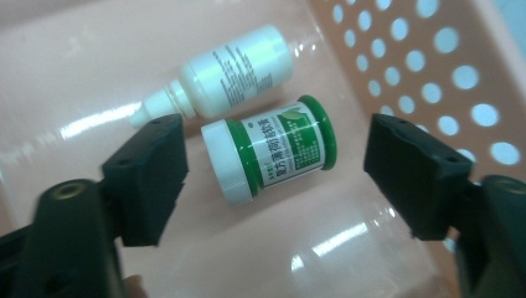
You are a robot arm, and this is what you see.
Question: Let me check the distance from the white dropper bottle located at (231, 73) to the green jar located at (269, 147).
A: 0.023m
B: 0.039m
Answer: B

Question: How wide does the hand have to open to take the white dropper bottle?
A: 0.028m
B: 0.051m
Answer: A

Question: Does the green jar stretch wider than 0.02m?
A: Yes
B: No
Answer: A

Question: How big is the white dropper bottle along its longest side?
A: 0.085m
B: 0.060m
C: 0.043m
D: 0.031m
Answer: A

Question: How long is it, the green jar?
A: 0.164m
B: 0.055m
C: 0.095m
D: 0.032m
Answer: B

